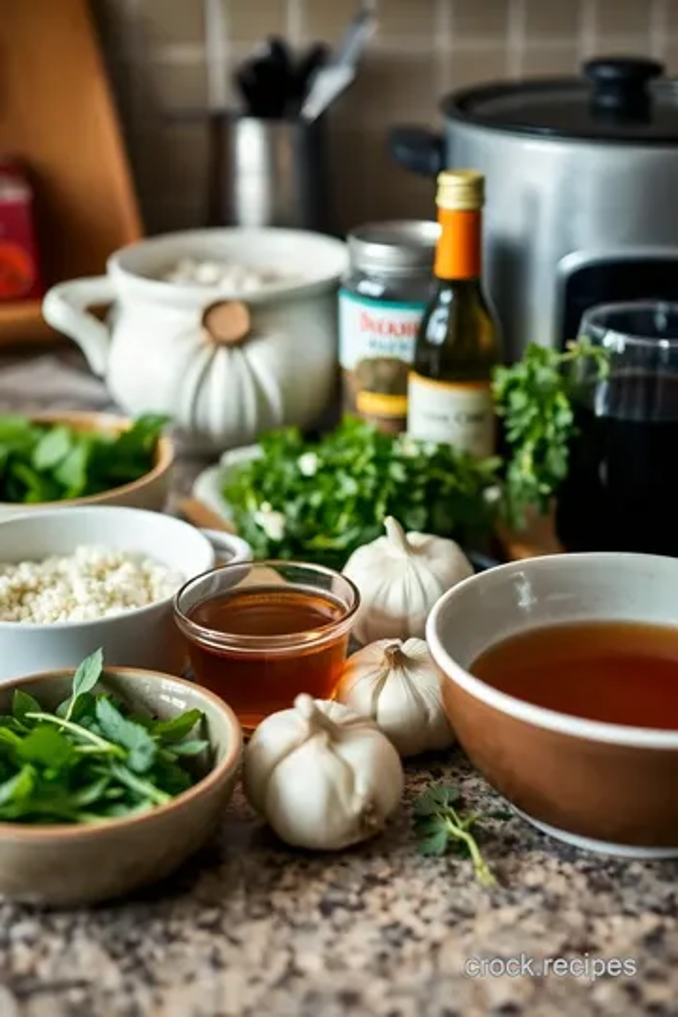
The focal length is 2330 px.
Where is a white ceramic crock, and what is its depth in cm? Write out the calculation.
Pixel: (187, 349)
Edge pixels: (48, 319), (334, 338)
Apparent size = sqrt((334 - 48)^2 + (338 - 319)^2) = 287 px
True size: about 19.5 cm
Depth = focal length * true size / apparent size = 2330 * 19.5 / 287 = 158.3 cm
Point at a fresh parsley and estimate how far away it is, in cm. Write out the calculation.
Pixel: (356, 492)
Edge pixels: (226, 498), (498, 486)
Apparent size = sqrt((498 - 226)^2 + (498 - 486)^2) = 272 px
True size: about 16.5 cm
Depth = focal length * true size / apparent size = 2330 * 16.5 / 272 = 141.3 cm
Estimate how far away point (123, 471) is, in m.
1.433
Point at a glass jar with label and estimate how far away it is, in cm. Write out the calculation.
Pixel: (383, 317)
Edge pixels: (370, 420), (396, 221)
Apparent size = sqrt((396 - 370)^2 + (420 - 221)^2) = 201 px
True size: about 13.2 cm
Depth = focal length * true size / apparent size = 2330 * 13.2 / 201 = 153.0 cm
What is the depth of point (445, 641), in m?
1.197
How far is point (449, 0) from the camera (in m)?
1.850
